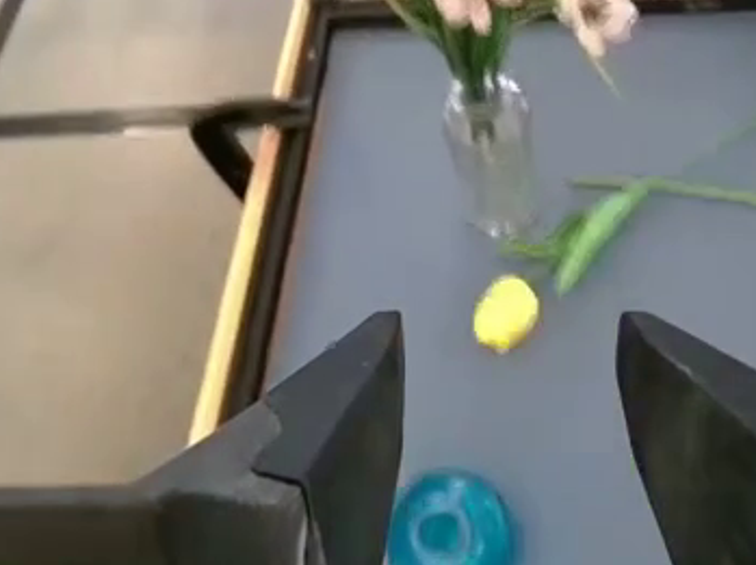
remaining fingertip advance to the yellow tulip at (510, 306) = 31.0cm
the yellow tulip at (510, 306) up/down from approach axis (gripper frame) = 14.7cm down
